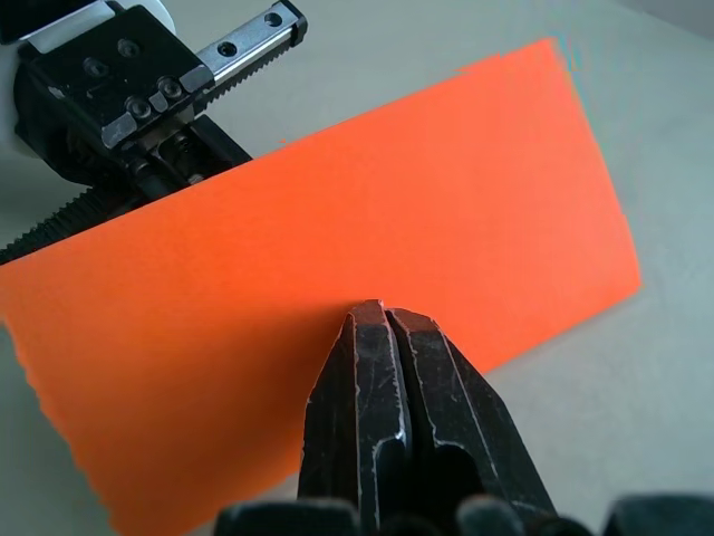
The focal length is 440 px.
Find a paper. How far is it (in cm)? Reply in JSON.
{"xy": [174, 328], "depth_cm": 9.7}
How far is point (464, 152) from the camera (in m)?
0.113
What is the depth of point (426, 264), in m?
0.110
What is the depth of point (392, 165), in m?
0.109
